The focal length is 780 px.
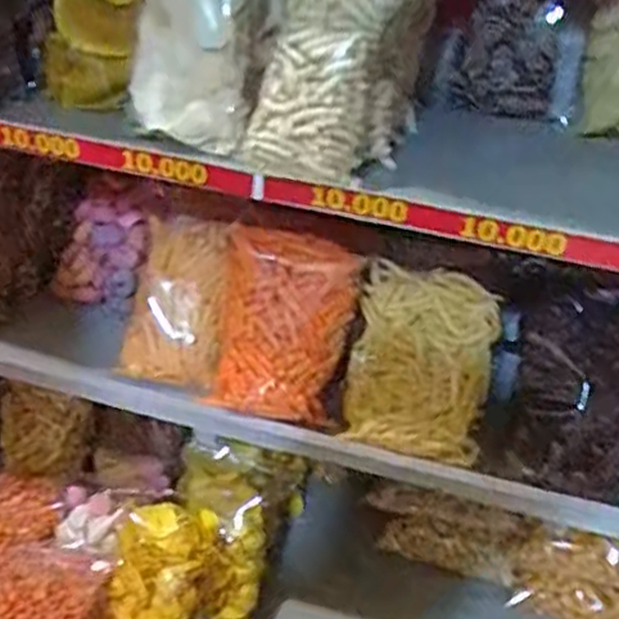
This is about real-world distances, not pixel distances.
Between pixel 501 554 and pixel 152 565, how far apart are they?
0.48 m

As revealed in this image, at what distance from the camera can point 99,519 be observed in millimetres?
1014

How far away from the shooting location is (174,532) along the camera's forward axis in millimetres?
976

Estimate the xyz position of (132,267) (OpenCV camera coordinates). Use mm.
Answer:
(-237, -56, 1032)

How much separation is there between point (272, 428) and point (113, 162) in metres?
0.36

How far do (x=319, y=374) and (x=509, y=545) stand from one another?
42.4 centimetres

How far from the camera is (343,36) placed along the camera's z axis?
2.123 feet

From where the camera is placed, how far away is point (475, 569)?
1.11 meters

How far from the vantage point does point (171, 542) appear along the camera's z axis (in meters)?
0.96

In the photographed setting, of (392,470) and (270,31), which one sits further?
(392,470)

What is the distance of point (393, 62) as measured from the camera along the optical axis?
0.73m

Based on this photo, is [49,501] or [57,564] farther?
[49,501]

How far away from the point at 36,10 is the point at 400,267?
455 mm

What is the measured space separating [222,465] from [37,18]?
1.995ft

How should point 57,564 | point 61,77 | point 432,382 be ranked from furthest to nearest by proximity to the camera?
point 57,564, point 432,382, point 61,77

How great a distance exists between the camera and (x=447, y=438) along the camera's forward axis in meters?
0.86

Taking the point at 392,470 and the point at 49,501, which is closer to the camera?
the point at 392,470

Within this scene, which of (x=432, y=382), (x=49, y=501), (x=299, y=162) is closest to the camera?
(x=299, y=162)

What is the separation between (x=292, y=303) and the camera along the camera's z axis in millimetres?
844

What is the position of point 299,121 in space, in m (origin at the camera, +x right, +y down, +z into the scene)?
(-0.009, -0.165, 0.683)

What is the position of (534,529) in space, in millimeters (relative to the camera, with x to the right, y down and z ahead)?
(301, 295, 1047)

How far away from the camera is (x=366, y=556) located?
115.3 cm

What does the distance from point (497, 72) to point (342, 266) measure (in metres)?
0.29
